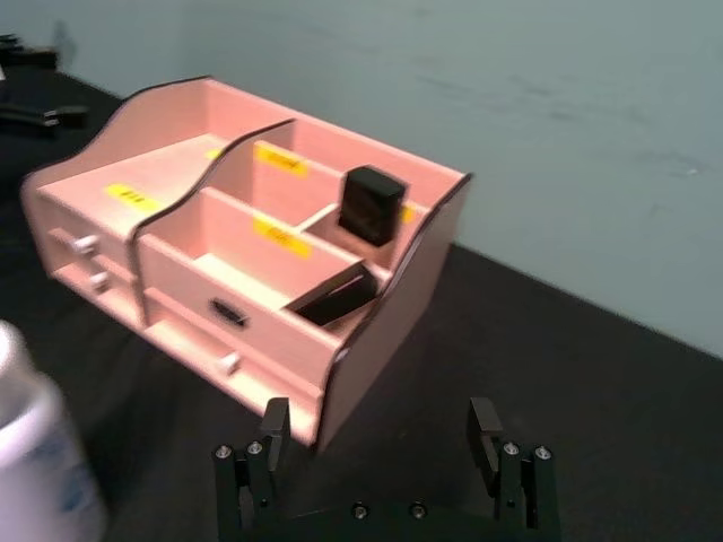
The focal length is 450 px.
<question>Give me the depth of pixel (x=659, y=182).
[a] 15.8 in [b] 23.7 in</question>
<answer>a</answer>
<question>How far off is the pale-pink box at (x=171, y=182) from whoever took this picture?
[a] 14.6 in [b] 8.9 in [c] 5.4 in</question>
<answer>a</answer>
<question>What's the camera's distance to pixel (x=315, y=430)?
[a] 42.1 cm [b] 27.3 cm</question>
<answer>b</answer>
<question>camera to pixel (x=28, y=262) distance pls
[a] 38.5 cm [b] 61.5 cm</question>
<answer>a</answer>
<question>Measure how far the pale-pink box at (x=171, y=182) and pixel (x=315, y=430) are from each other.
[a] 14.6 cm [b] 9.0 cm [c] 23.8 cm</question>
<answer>c</answer>
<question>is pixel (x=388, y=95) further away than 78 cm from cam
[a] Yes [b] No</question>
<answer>b</answer>
